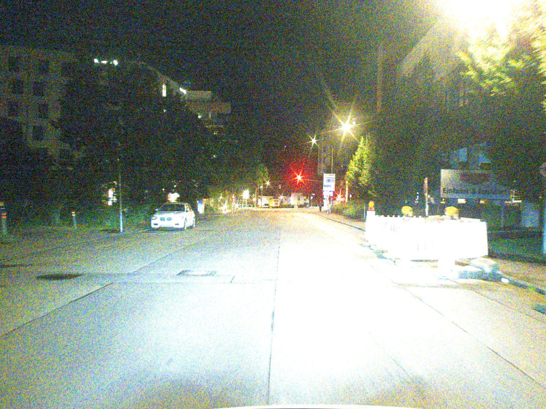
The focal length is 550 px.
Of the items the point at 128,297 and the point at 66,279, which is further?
the point at 66,279

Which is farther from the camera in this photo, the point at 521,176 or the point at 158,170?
the point at 158,170

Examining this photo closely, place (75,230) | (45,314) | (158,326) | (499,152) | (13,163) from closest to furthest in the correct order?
1. (158,326)
2. (45,314)
3. (499,152)
4. (75,230)
5. (13,163)

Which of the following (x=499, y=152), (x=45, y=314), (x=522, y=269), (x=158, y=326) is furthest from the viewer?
(x=499, y=152)

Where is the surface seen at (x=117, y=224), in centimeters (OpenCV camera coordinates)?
(-832, 102, 2980)

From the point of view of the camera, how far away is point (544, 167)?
15.7 m

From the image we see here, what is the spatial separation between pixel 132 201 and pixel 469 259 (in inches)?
1078

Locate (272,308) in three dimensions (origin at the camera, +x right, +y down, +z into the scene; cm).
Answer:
(-1, 146, 812)

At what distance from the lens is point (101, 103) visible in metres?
34.3

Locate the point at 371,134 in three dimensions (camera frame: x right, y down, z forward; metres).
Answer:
(8.21, -5.54, 45.66)

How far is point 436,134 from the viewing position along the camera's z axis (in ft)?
115

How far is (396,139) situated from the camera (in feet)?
118

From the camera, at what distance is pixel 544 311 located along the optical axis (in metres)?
8.40

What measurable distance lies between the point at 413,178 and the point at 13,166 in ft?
84.3

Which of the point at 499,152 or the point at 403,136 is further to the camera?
the point at 403,136

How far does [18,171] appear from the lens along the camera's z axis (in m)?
37.2

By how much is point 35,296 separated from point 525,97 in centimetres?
1301

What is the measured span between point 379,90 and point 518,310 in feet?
191

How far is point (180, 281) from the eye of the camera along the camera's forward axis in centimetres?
1089

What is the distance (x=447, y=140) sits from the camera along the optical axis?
35.3m

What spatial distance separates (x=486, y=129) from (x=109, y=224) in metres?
20.0

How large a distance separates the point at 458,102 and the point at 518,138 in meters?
25.1

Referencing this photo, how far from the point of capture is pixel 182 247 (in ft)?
60.1
